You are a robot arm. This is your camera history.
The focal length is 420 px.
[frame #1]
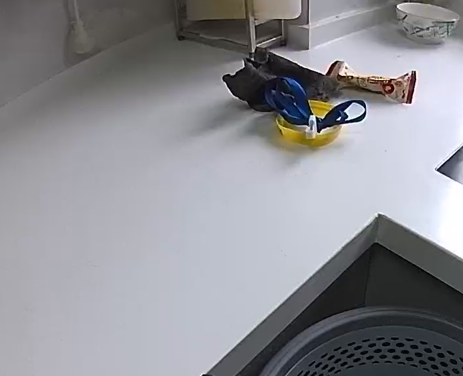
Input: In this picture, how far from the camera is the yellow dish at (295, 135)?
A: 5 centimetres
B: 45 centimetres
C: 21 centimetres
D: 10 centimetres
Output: B
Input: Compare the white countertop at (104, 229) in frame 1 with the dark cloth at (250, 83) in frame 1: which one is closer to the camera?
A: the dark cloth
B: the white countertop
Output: B
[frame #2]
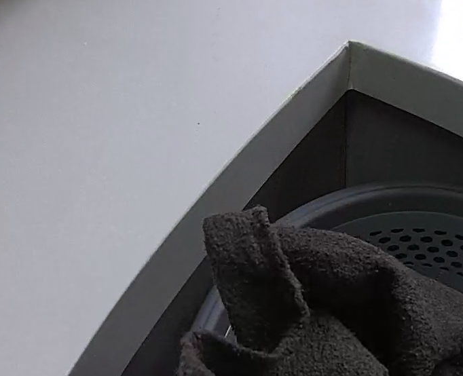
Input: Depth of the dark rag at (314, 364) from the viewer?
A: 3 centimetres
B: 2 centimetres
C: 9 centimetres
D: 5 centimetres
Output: C
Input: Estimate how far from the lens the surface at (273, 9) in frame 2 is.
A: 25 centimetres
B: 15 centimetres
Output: A
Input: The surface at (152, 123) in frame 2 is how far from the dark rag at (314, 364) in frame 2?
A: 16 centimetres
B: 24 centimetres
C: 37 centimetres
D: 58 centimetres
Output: A
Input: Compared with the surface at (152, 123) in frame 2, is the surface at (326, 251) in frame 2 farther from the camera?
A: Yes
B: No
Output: B
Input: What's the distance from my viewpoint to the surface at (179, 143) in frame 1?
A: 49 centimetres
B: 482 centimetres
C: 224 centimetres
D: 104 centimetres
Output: A
